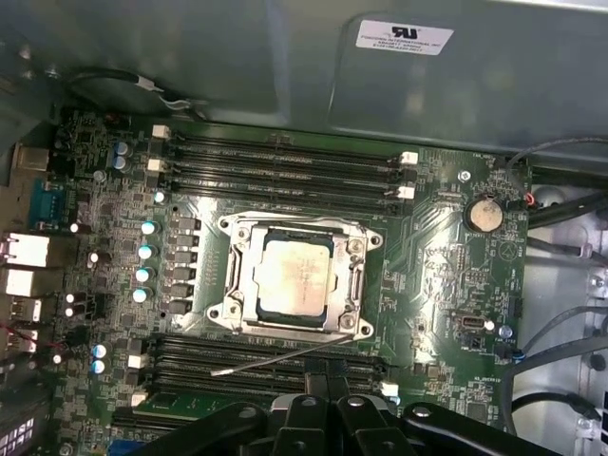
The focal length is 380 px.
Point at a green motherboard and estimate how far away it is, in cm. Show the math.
Position in the image: (442, 284)
Endpoints: (65, 281), (520, 314)
Span in pixels = sqrt((520 - 65)^2 + (314 - 281)^2) = 456 px
Actual span: about 28.7 cm
Distance from the camera = focal length * actual span / span in pixels = 380 * 28.7 / 456 = 23.9 cm
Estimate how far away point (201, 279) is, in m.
0.236
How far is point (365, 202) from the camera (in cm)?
23.8
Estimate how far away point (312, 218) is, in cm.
23.4
